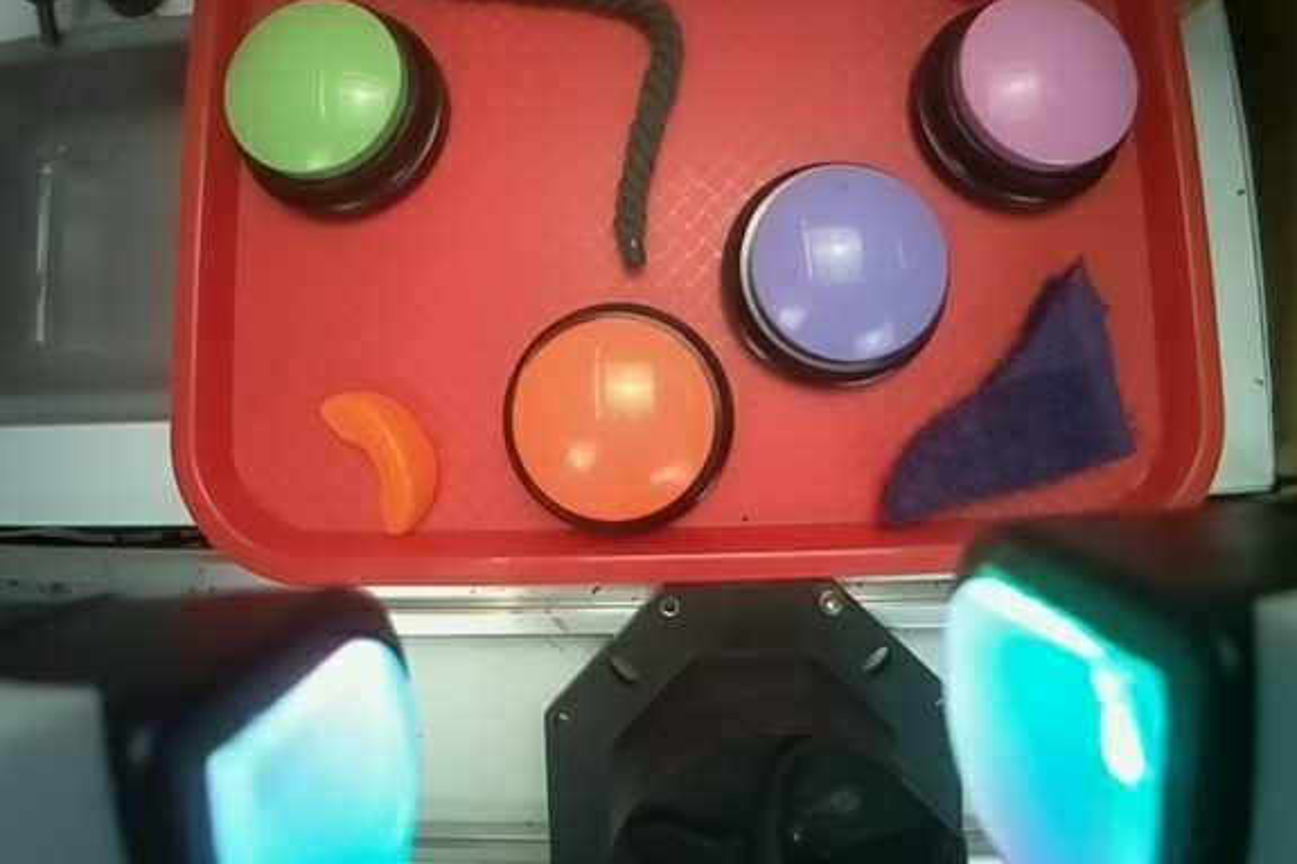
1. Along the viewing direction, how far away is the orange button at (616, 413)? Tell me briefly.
The depth of the orange button at (616, 413) is 0.252 m.
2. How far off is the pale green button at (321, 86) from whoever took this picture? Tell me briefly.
The pale green button at (321, 86) sits 0.270 m from the camera.
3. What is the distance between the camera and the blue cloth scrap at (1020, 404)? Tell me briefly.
The distance from the camera to the blue cloth scrap at (1020, 404) is 0.281 m.
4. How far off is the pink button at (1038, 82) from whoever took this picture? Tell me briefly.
The distance from the camera to the pink button at (1038, 82) is 0.259 m.
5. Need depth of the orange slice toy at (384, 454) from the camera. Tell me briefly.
The estimated depth of the orange slice toy at (384, 454) from the camera is 0.273 m.
